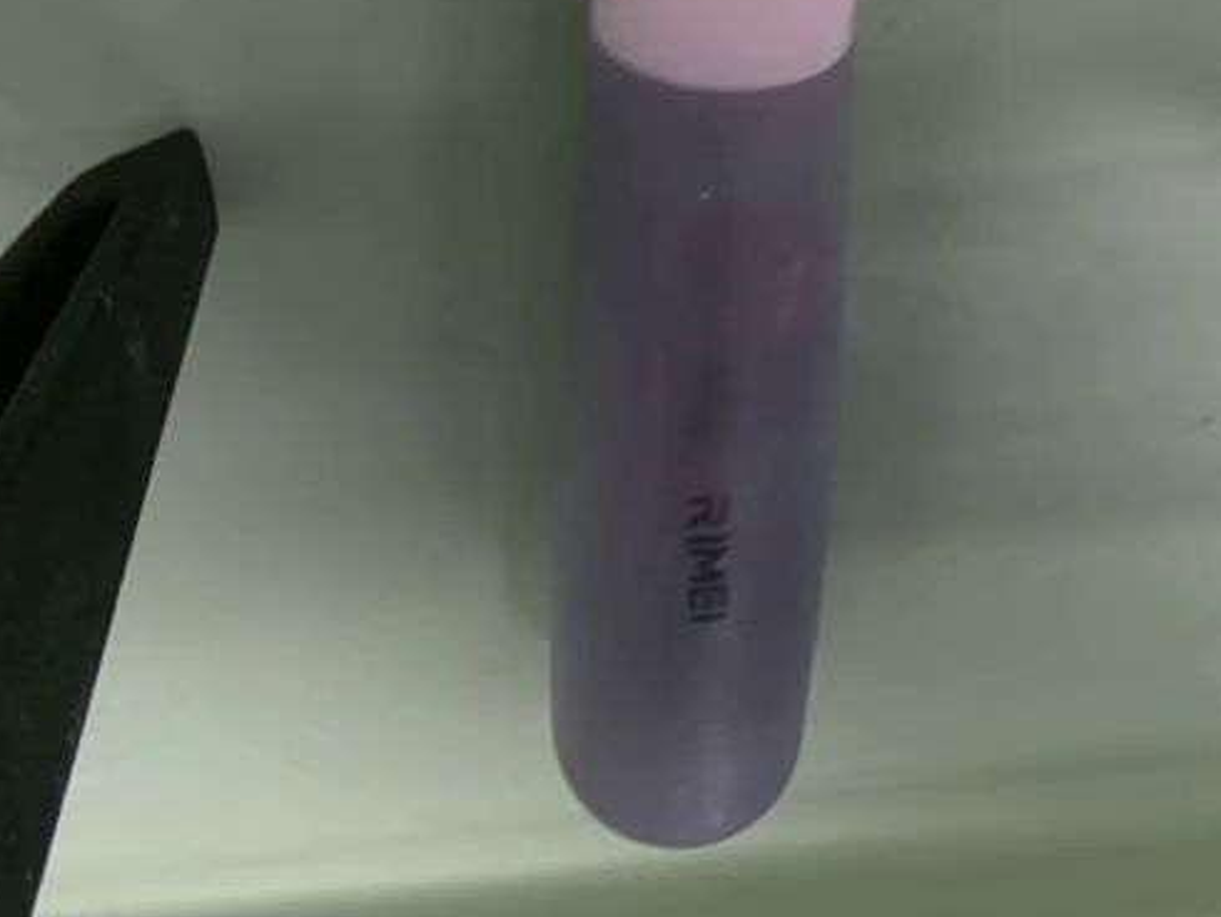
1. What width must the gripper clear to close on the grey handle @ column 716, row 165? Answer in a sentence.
That'd be about 2.0 cm.
